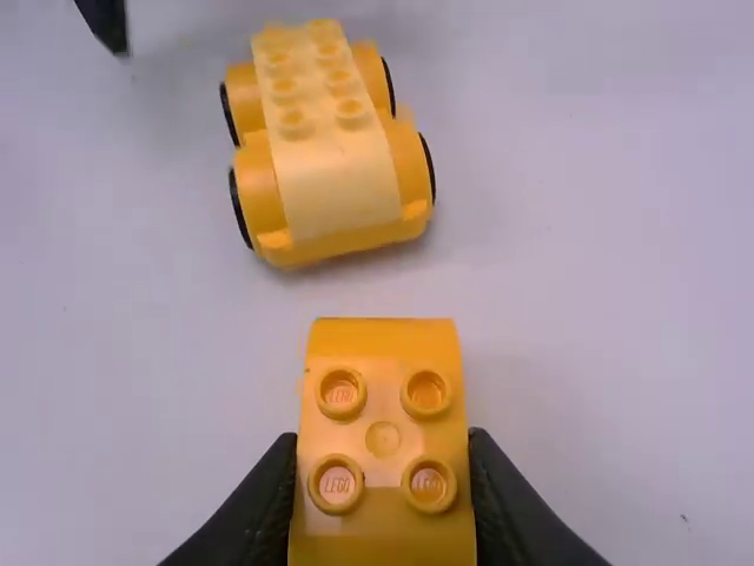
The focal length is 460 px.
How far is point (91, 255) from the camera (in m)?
0.161
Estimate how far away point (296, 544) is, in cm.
7.9
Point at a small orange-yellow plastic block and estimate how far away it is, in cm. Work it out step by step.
Pixel: (383, 489)
Edges: (298, 442), (467, 442)
Size in the image = 467 - 298 = 169 px
True size ~ 3.1 cm
Distance from the camera = focal length * true size / size in the image = 460 * 3.1 / 169 = 8.4 cm
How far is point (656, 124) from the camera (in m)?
0.186
